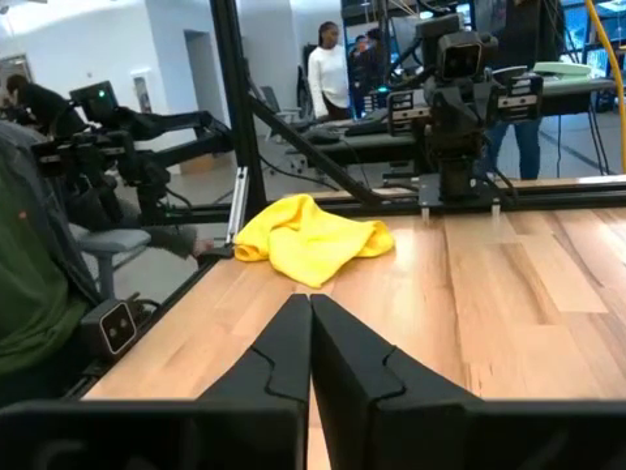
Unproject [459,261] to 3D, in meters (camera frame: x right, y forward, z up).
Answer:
(0.193, 0.578, -0.036)

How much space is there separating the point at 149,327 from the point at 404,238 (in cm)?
39.6

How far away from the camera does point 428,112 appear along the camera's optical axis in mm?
564

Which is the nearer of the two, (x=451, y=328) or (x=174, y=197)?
(x=451, y=328)

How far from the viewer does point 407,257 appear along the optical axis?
1.974ft

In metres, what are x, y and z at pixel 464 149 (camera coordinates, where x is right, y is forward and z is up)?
(0.241, 0.700, 0.137)

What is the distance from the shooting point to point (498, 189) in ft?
2.468

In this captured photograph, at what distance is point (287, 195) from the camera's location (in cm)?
88.9

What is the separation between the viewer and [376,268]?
1.916ft

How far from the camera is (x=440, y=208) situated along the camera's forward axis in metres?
0.751

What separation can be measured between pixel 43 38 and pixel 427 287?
519.4 centimetres

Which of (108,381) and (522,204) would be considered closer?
(108,381)

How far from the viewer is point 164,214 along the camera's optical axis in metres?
0.954

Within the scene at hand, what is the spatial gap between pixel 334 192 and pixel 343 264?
0.330m

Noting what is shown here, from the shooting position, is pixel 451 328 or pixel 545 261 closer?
pixel 451 328

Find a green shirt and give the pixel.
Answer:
(13, 261)

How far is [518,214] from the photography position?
0.717m

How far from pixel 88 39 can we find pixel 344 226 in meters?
4.851
